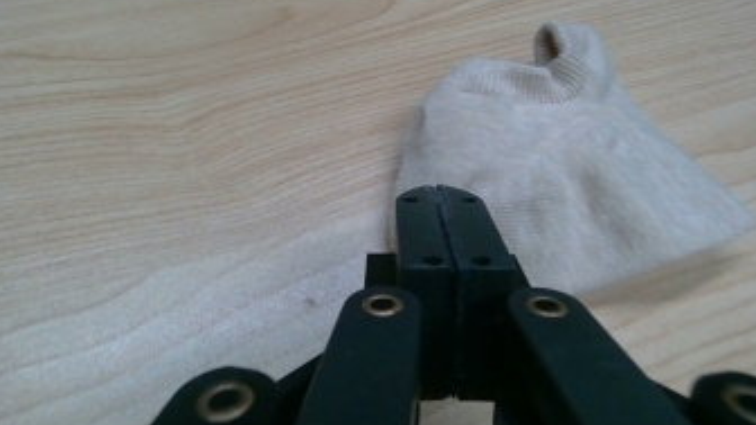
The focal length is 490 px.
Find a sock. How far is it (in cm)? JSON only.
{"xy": [534, 136], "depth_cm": 13.4}
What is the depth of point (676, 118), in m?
0.174
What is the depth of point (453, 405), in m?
0.103
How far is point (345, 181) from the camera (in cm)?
14.2
